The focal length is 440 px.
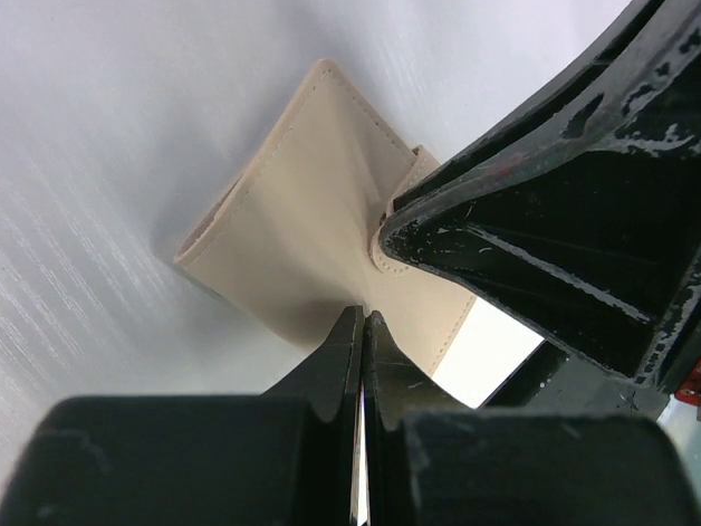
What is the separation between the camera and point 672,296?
83 millimetres

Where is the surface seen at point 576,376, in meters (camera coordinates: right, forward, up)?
(0.130, 0.246, -0.065)

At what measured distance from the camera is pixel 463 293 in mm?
175

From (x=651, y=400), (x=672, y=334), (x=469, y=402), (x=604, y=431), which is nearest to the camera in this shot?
(x=604, y=431)

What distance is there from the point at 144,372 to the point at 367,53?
4.99 inches

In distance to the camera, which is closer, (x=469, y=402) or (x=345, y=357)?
(x=345, y=357)

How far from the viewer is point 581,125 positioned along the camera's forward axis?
75mm

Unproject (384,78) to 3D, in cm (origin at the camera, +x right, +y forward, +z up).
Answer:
(1.2, 15.6, 6.6)

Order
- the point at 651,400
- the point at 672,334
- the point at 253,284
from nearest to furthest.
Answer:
1. the point at 672,334
2. the point at 253,284
3. the point at 651,400

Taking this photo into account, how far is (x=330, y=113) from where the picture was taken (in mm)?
134

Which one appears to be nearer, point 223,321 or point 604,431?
point 604,431

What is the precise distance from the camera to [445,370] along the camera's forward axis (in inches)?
7.61

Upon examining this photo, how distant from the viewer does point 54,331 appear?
114 millimetres

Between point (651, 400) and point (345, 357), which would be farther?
point (651, 400)

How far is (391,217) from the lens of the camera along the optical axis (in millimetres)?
137

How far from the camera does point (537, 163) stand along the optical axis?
8.4cm

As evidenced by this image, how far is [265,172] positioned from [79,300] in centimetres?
6.0

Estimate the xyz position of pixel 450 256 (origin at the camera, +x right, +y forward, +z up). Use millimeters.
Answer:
(29, 126, 2)

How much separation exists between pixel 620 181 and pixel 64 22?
13.2 cm

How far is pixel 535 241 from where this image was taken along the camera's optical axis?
104 mm

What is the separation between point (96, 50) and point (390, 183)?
0.299ft

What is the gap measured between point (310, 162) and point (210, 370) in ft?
0.236

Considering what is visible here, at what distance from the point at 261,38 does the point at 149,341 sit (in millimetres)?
96
